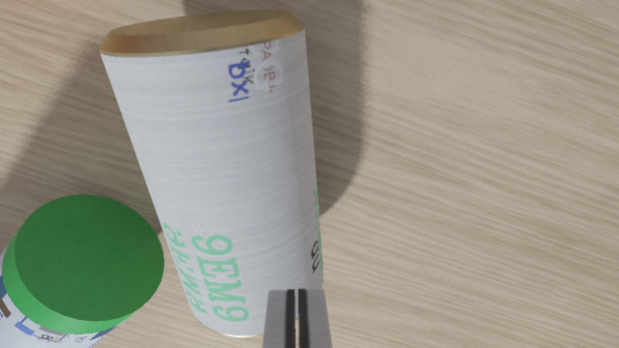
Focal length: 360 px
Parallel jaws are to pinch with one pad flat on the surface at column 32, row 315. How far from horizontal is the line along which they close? approx. 86 deg
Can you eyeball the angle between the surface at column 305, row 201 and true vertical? approx. 23 deg
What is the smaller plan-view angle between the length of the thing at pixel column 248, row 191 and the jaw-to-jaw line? approx. 85 deg
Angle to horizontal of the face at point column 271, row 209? approx. 38 deg
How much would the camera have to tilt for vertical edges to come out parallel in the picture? approx. 59 deg
